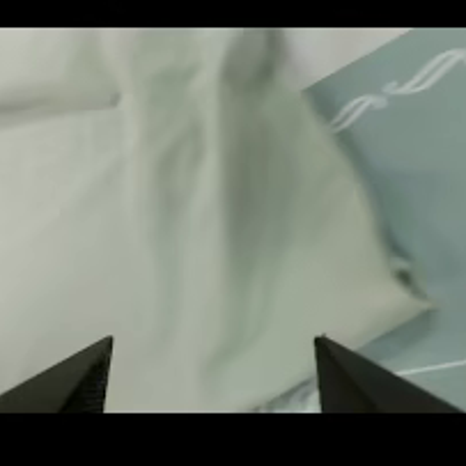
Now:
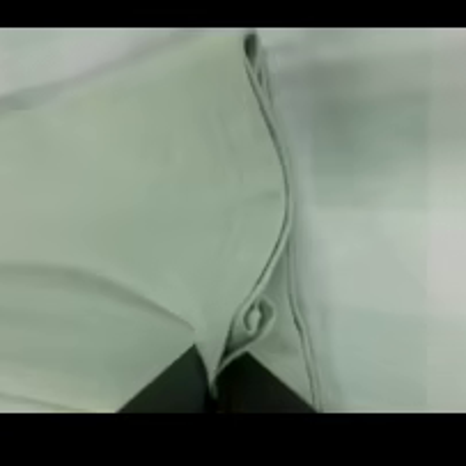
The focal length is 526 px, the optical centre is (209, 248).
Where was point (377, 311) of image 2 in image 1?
out of view
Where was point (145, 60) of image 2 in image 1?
out of view
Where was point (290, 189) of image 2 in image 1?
out of view
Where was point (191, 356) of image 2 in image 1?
on the gripper
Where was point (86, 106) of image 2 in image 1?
out of view
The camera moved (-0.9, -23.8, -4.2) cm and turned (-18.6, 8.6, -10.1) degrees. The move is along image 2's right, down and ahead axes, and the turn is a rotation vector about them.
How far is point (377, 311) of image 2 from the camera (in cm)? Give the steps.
Match in image 1: out of view, so can't triangulate
Depth by eye ~ 20.2 cm
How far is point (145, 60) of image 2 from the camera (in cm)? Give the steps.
Match in image 1: out of view, so can't triangulate
Depth by eye ~ 21.5 cm
